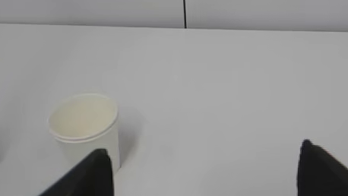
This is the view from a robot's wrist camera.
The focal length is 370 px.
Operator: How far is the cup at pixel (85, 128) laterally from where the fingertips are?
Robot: left 0.137 m
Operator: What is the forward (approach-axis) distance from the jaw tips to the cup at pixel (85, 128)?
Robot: 0.289 m
